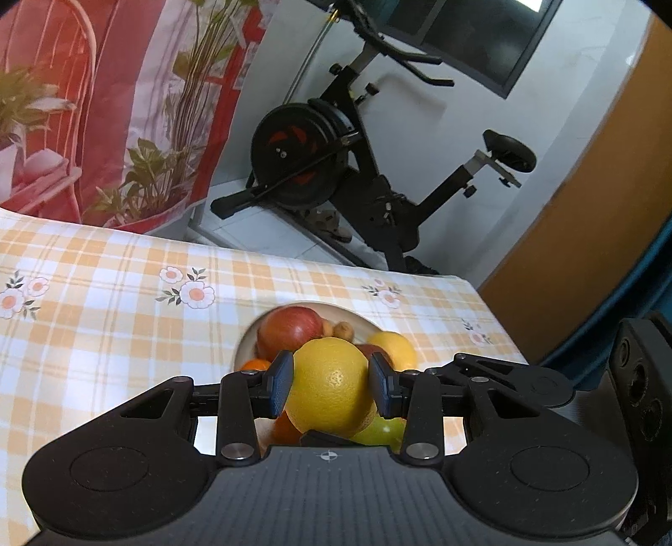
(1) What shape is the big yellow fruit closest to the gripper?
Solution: It is round, like a ball.
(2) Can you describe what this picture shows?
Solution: A black gripper is at a dish of mixed fruit on a checked, flowery tablecloth, with an exercise bike and a red curtain-like hanging printed with plants in the background.
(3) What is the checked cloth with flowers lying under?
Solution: A dish of fruit
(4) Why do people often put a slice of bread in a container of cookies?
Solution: The cookies take up moisture from the bread, which helps them stay soft.
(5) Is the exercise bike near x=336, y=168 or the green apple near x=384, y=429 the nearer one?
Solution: The nearer one is the green apple.
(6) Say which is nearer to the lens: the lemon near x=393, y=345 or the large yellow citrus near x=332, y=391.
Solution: That would be the large yellow citrus.
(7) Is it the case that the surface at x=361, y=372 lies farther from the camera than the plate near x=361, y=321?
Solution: No.
